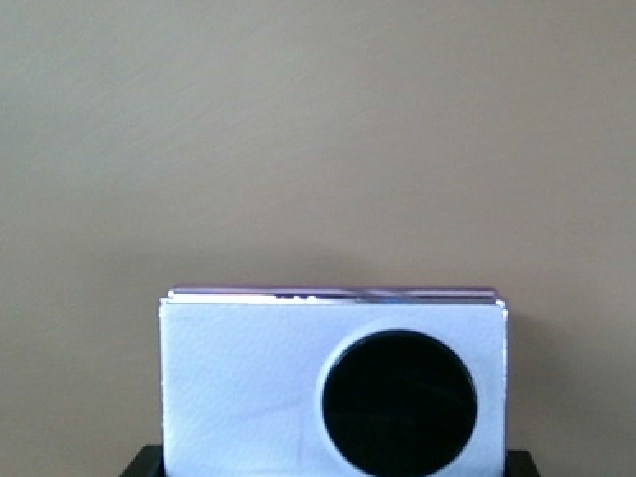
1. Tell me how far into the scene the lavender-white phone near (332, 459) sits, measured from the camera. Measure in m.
Approx. 0.135 m
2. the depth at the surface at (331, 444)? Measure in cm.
Approx. 13.5 cm
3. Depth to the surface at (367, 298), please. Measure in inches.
Approx. 5.4 in
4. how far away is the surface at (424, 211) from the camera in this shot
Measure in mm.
Approx. 186 mm
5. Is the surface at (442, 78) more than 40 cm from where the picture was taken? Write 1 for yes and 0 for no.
0
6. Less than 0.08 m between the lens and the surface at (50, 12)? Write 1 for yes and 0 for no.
0
